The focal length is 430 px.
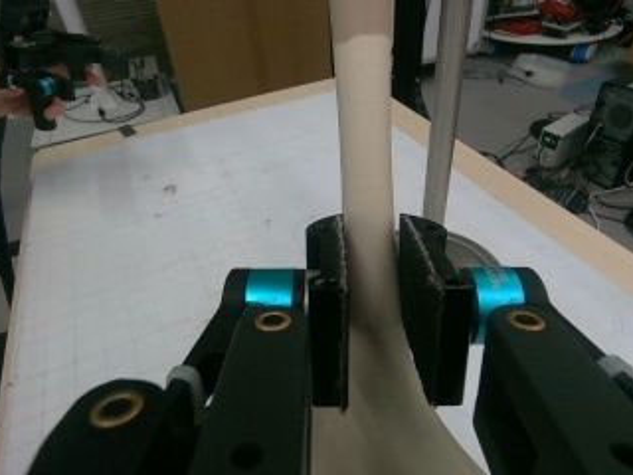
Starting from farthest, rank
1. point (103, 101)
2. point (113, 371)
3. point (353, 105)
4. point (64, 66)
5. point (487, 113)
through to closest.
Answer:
point (103, 101) → point (487, 113) → point (64, 66) → point (113, 371) → point (353, 105)

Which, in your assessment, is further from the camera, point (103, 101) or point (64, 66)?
point (103, 101)

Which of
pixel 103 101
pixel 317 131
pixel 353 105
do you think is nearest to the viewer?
pixel 353 105

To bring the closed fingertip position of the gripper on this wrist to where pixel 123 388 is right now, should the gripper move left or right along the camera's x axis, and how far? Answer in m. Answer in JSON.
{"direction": "left", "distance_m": 0.037}

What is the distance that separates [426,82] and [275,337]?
251.1 centimetres

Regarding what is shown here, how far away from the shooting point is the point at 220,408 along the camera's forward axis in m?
0.049

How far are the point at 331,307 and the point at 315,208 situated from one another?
16.91 inches

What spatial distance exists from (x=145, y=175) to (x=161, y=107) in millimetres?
1728

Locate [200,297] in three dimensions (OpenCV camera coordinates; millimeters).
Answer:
(-109, 57, 409)

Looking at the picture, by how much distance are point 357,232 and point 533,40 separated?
111.30 inches

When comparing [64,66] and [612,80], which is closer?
[64,66]

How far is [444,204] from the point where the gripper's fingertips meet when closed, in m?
0.244

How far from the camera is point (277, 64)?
6.678 ft

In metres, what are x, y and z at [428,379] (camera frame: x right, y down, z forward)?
(0.021, 0.026, 0.080)

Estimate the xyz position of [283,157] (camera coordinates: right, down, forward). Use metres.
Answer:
(-0.045, -0.111, 0.599)

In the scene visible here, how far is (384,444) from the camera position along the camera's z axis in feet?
0.321

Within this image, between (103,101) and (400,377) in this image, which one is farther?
(103,101)

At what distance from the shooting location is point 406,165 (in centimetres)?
55.9

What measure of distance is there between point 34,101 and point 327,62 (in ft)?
5.878

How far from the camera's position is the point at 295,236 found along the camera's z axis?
1.531 feet

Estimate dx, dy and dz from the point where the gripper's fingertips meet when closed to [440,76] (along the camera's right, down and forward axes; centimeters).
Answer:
(6.8, -11.0, 16.2)

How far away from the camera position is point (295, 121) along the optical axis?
26.92 inches

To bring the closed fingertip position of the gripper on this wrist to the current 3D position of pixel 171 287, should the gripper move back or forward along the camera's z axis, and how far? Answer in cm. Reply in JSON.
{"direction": "forward", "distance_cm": 30.9}

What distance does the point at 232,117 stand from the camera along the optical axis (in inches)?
28.07

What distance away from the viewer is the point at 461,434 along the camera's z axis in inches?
11.43

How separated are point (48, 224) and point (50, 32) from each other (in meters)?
0.221

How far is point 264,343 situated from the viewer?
0.060 metres
